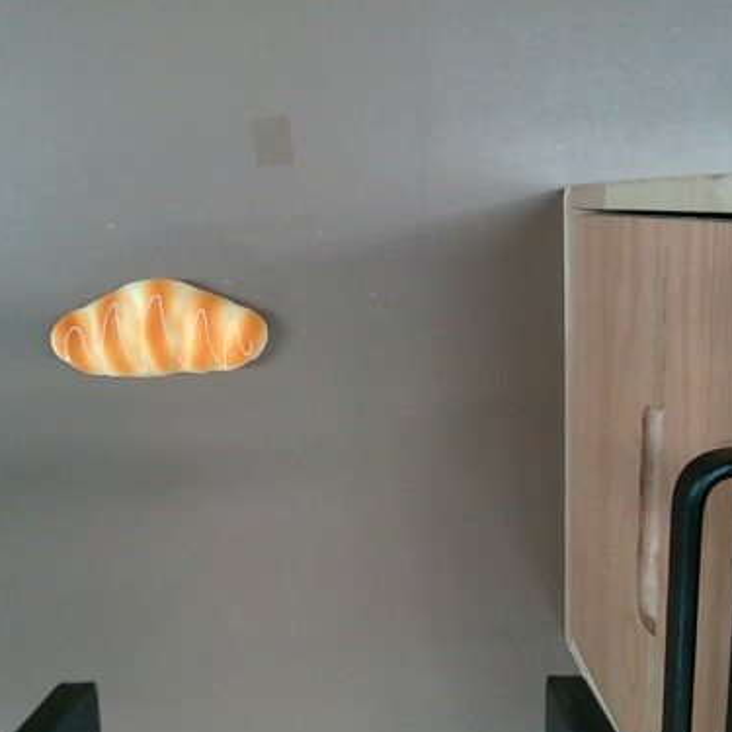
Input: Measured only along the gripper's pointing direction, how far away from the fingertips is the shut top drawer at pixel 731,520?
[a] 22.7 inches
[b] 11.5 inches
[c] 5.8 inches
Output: [c] 5.8 inches
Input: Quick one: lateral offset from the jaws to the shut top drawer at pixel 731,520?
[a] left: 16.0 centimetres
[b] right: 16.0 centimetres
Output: [b] right: 16.0 centimetres
